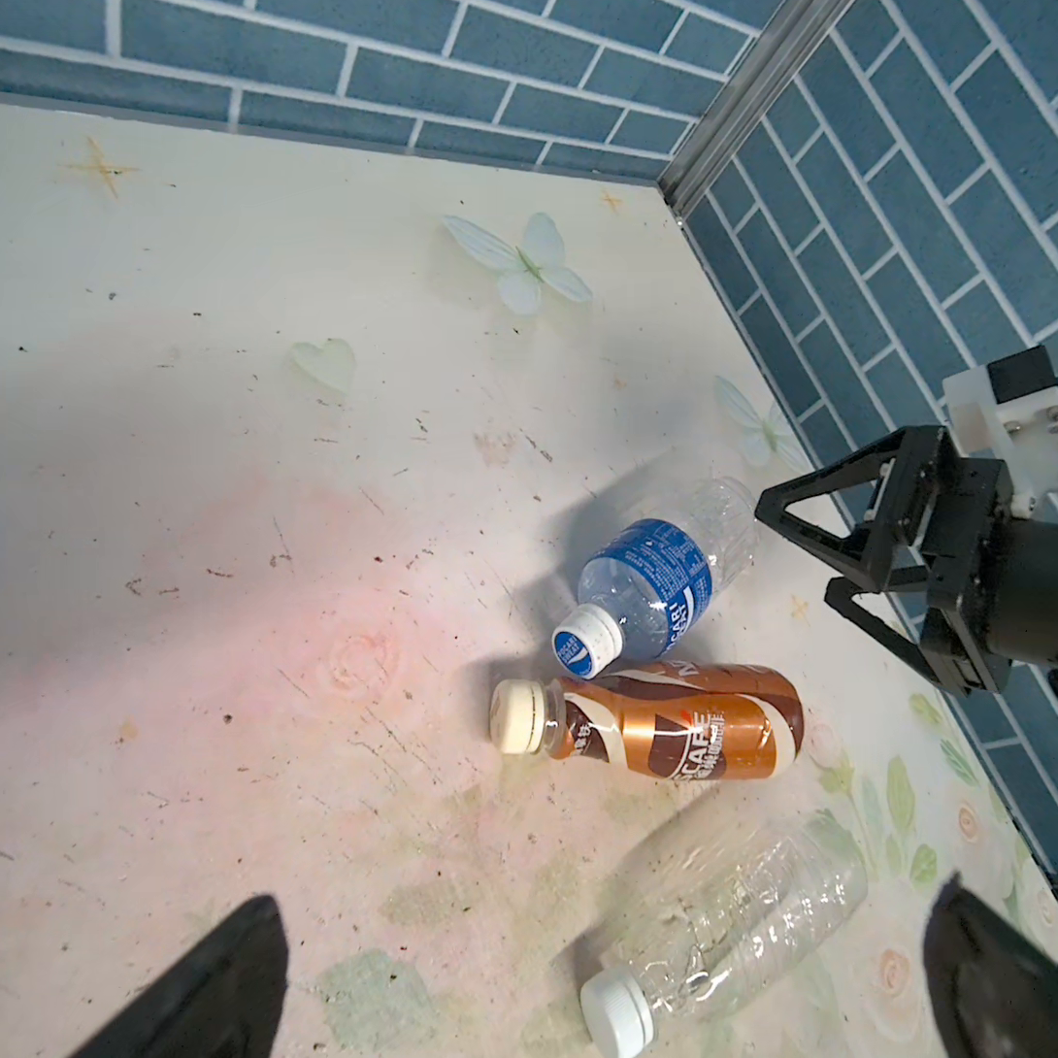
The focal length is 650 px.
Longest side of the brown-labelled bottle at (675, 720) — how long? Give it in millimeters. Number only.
169
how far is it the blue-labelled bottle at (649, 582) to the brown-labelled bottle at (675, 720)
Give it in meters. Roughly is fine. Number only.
0.07
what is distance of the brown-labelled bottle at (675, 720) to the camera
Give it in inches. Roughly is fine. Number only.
13
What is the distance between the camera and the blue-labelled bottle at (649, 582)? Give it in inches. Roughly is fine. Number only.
13
